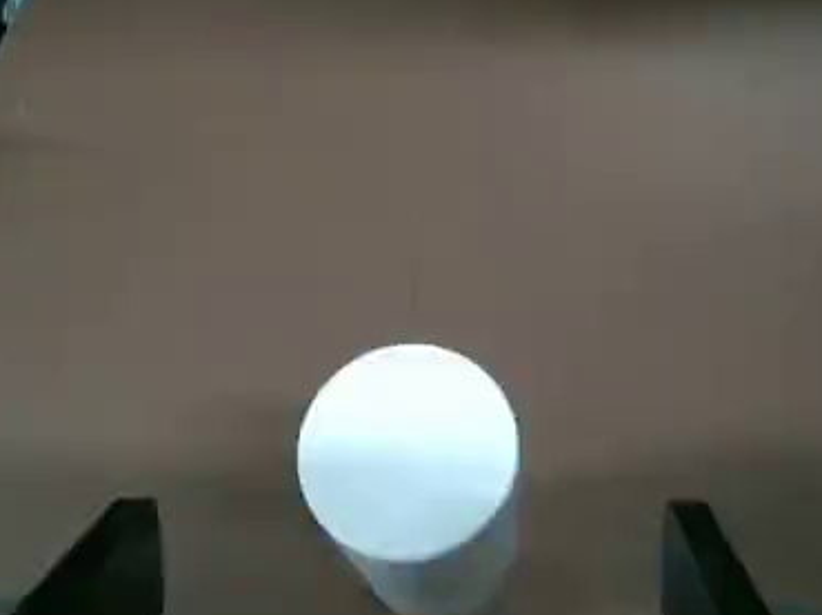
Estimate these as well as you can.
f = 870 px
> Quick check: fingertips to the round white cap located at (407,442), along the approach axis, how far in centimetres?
It's 7 cm.
